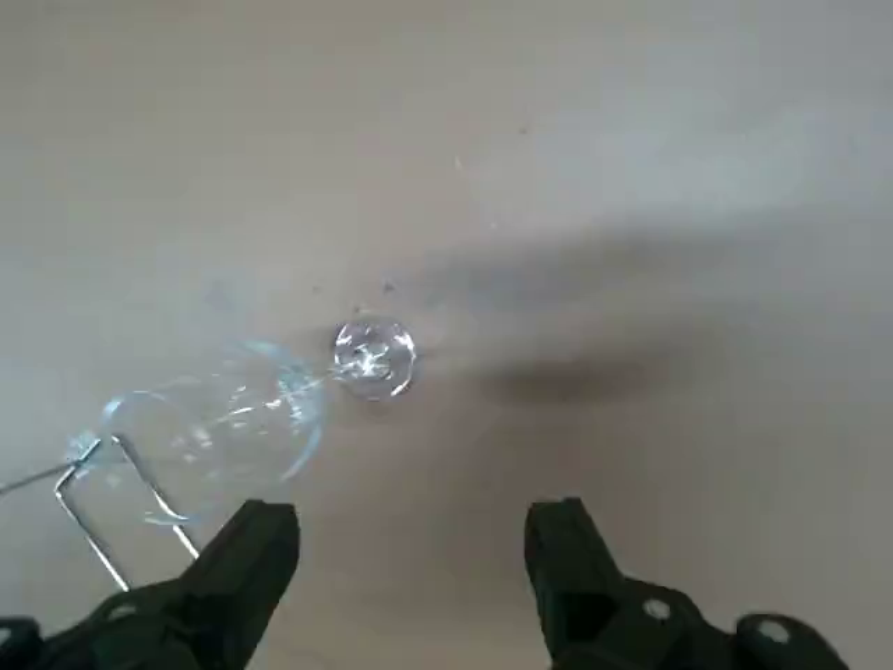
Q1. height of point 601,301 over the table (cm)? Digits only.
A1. 0.0

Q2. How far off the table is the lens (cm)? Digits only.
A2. 35.7

